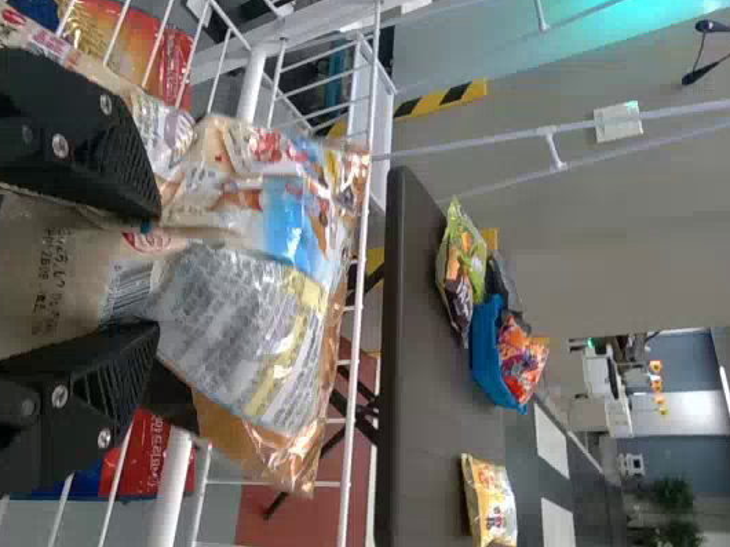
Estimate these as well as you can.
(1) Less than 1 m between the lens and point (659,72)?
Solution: no
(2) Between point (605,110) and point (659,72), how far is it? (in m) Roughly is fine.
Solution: ~0.18 m
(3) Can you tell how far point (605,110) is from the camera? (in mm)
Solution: ~1584 mm
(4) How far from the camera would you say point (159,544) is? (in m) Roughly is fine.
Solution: ~0.25 m
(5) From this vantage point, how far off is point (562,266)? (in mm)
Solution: ~1620 mm
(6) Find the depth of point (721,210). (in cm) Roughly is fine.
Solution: ~134 cm
